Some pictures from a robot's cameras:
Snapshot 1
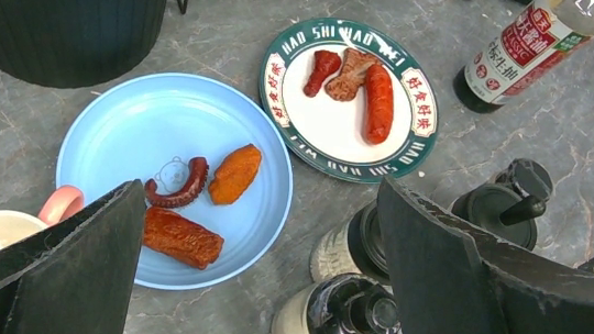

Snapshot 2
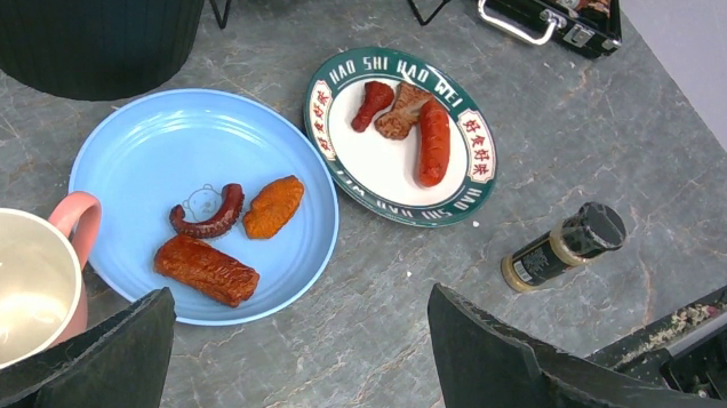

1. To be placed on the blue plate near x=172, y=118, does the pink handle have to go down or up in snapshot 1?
up
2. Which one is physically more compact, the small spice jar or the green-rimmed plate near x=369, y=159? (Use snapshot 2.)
small spice jar
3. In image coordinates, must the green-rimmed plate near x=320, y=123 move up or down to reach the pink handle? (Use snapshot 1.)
down
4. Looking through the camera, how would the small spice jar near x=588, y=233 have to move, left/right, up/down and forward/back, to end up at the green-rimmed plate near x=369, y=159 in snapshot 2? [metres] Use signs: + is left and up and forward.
(+0.153, +0.070, +0.090)
